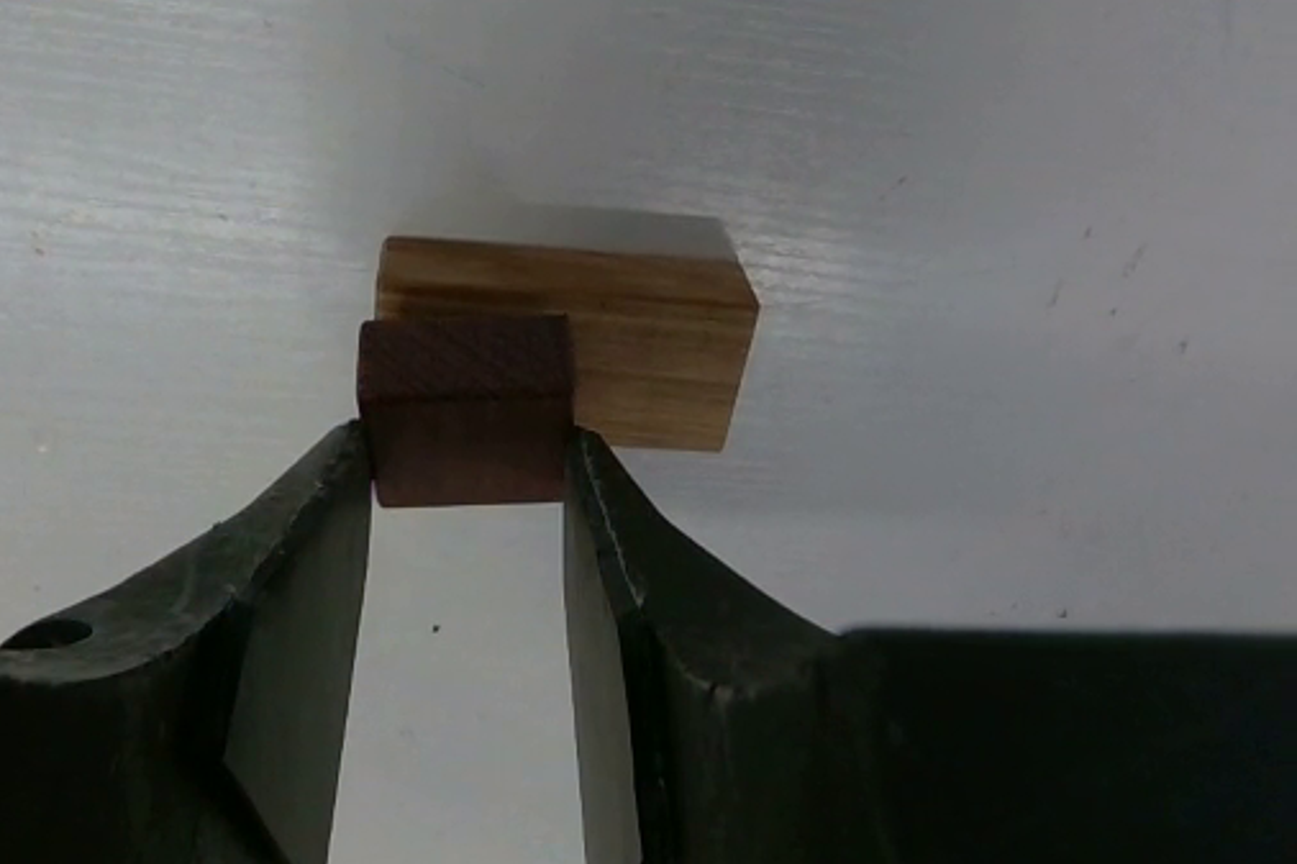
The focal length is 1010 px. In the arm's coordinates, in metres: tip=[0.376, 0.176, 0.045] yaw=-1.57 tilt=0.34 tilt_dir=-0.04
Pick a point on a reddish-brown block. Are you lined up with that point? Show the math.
Reddish-brown block: at (462, 396)
Spot straight below the gripper: (465, 452)
Offset right in the image ~ 0.000 m
Offset up in the image ~ 0.017 m
Image right, in the arm's axes = (cos(yaw), sin(yaw)) = (cos(-1.57), sin(-1.57)) = (0.001, -1.000)
Image up, in the arm's axes = (-sin(yaw), cos(yaw)) = (1.000, 0.001)
Move = offset right * image right + offset up * image up = 0.000 * (0.001, -1.000) + 0.017 * (1.000, 0.001) = (0.017, 0.000) m
Target = tip + move = (0.376, 0.176) + (0.017, 0.000) = (0.393, 0.176) m
Distance to move = sqrt(0.017**2 + 0.000**2) = 0.017 m
Lined up (within 0.02 m)? 0.017 < 0.02, so yes
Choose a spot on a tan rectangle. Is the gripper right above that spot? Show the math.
Tan rectangle: at (662, 324)
Spot straight below the gripper: (465, 452)
Offset right in the image ~ 0.030 m
Offset up in the image ~ 0.013 m
Image right, in the arm's axes = (cos(yaw), sin(yaw)) = (cos(-1.57), sin(-1.57)) = (0.001, -1.000)
Image up, in the arm's axes = (-sin(yaw), cos(yaw)) = (1.000, 0.001)
Move = offset right * image right + offset up * image up = 0.030 * (0.001, -1.000) + 0.013 * (1.000, 0.001) = (0.013, -0.030) m
Target = tip + move = (0.376, 0.176) + (0.013, -0.030) = (0.389, 0.146) m
Distance to move = sqrt(0.013**2 + (-0.030)**2) = 0.033 m
Lined up (within 0.02 m)? 0.033 >= 0.02, so no
